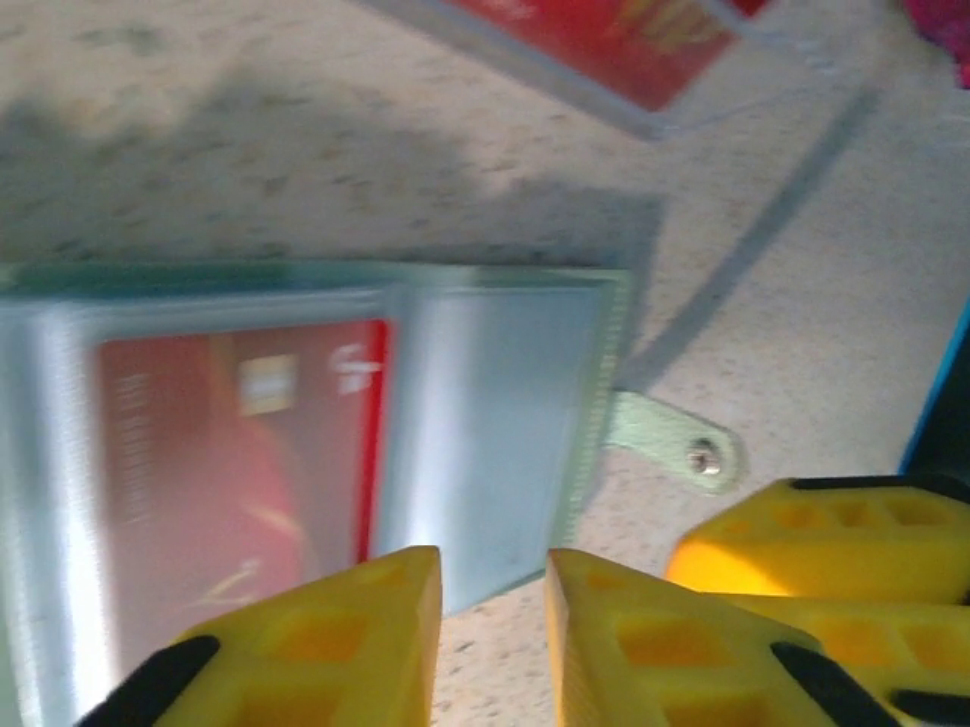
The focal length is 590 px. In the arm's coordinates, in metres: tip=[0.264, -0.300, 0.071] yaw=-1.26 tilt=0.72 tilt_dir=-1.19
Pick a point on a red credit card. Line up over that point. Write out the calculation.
Red credit card: at (244, 432)
Where the gripper would land: (352, 456)
Gap right in the image ≈ -0.021 m
Gap up in the image ≈ 0.014 m
Image right, in the arm's axes = (cos(yaw), sin(yaw)) = (cos(-1.26), sin(-1.26)) = (0.306, -0.952)
Image up, in the arm's axes = (-sin(yaw), cos(yaw)) = (0.952, 0.306)
Move = gap right × image right + gap up × image up = -0.021 × (0.306, -0.952) + 0.014 × (0.952, 0.306) = (0.007, 0.024) m
Target = tip + move = (0.264, -0.300) + (0.007, 0.024) = (0.271, -0.276) m
Distance to move = √(0.007² + 0.024²) = 0.025 m
Lined up already (within 0.02 m)? 0.025 ≥ 0.02, so no
